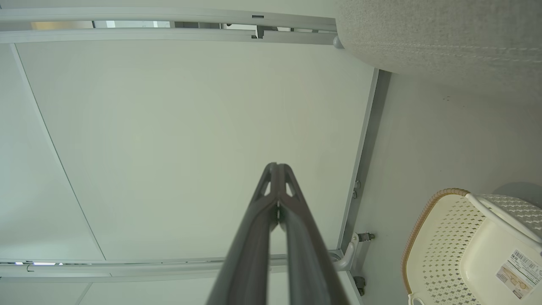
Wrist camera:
### depth of the basket near (469,250)
[m]
0.442 m

### From where this photo was taken, how far away is the surface at (406,28) (m)?
0.211 m

### From this vantage point, how far off is the surface at (146,215) (m)?
0.905 m

### What is the depth value of the surface at (421,244) (m)?
0.447 m

